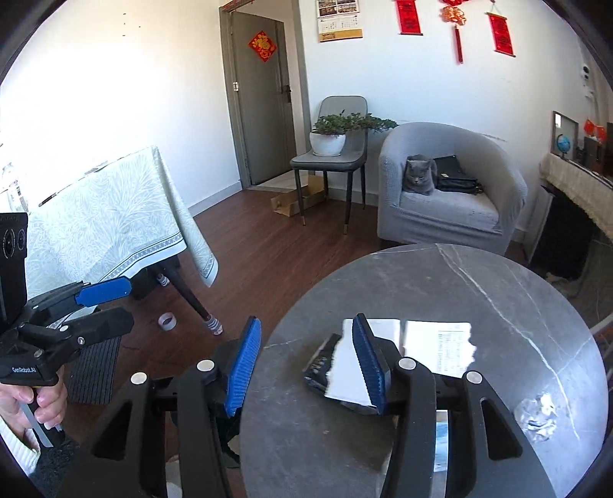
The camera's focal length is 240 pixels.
- How much distance lies between the spot at <259, 169> and the spot at <127, 153>, point to point, in feet?
- roughly 4.7 ft
- So how far is the spot at <243, 112> from the spot at <460, 186>, in feet?
- roughly 6.7 ft
- Distance of the spot at <243, 112> from the lens, in feet?
- roughly 6.4 ft
- distance the spot at <385, 407> and the spot at <152, 297>
I need it in feet.
- roughly 4.4 ft
